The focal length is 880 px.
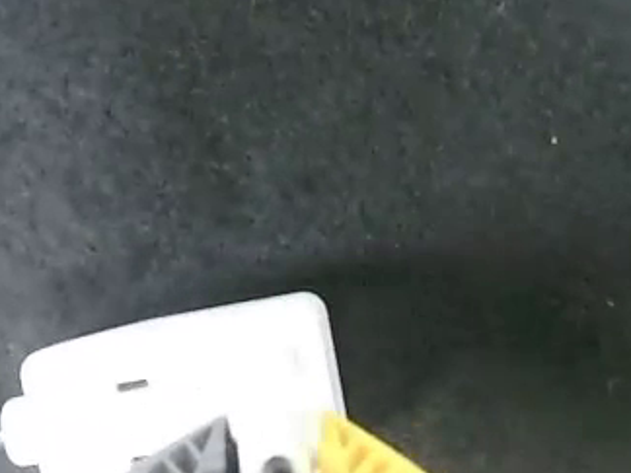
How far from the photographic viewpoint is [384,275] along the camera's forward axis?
0.499 feet

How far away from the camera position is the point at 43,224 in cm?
15.6

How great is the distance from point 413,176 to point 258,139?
2.7cm

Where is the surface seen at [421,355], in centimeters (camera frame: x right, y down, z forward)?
(1.8, 2.1, 15.3)

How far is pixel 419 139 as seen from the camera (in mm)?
149

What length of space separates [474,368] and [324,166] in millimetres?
43

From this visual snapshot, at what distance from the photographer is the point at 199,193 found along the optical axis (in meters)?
0.15

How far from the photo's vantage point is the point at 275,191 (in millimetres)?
152

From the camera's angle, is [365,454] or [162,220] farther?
[162,220]

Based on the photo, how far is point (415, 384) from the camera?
15.4cm

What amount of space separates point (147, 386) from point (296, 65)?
0.06 meters

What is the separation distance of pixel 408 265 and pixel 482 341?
0.02 metres

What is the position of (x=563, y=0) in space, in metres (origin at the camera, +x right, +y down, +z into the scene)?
(0.039, -0.037, 0.144)

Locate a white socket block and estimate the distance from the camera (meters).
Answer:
[184,386], 0.135 meters

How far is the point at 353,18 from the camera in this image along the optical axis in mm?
147

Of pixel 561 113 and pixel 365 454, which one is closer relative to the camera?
pixel 365 454

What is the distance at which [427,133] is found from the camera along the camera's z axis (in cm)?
14.9
